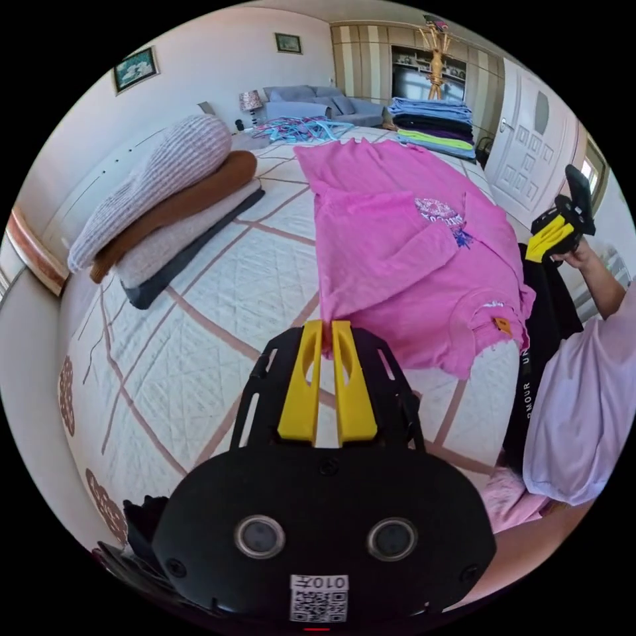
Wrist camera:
Input: Between the surface at [207, 366] and the surface at [321, 171], which is nearer the lens?
Output: the surface at [207, 366]
Input: Which sits in front relative to the camera, the surface at [248, 296] or the surface at [368, 428]?
Output: the surface at [368, 428]
Input: Does the surface at [446, 367] appear closer to the camera than the surface at [216, 354] in this picture? True or false?
Output: true
Input: need distance the surface at [216, 354] to the surface at [238, 383]
I need it in mm.
Output: 58mm
